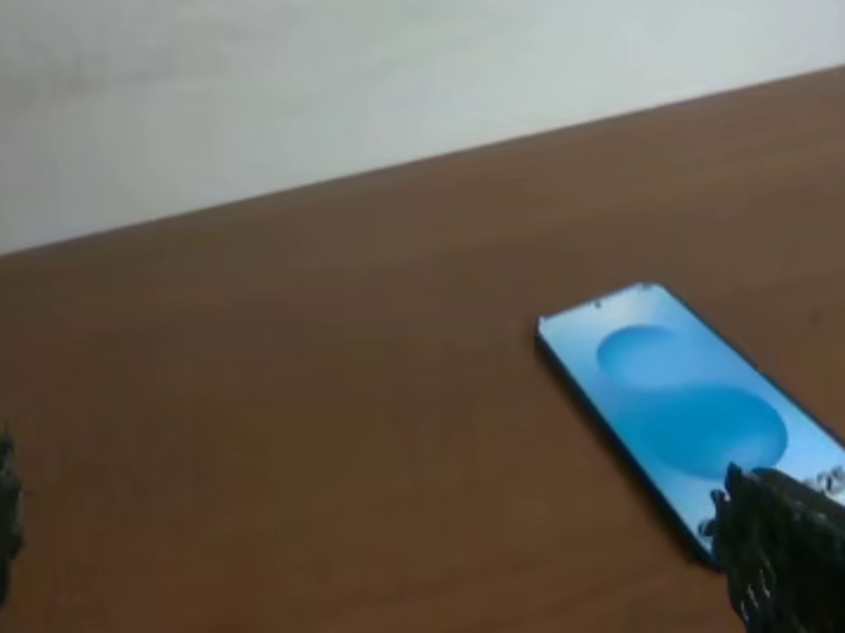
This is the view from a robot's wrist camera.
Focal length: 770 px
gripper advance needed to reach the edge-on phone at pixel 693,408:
19.6 cm
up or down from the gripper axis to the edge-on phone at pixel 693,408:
Down
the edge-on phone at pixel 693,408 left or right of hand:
Right
